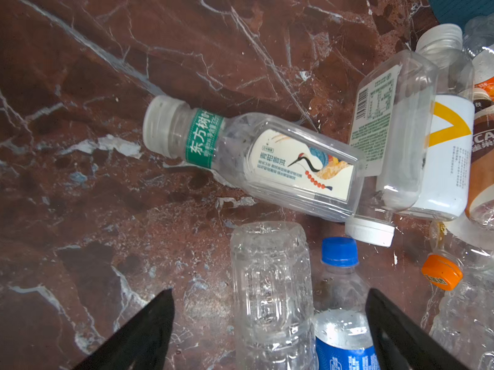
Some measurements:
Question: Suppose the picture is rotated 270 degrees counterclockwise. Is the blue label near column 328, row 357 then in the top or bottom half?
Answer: bottom

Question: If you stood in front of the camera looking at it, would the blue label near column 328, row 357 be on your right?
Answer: no

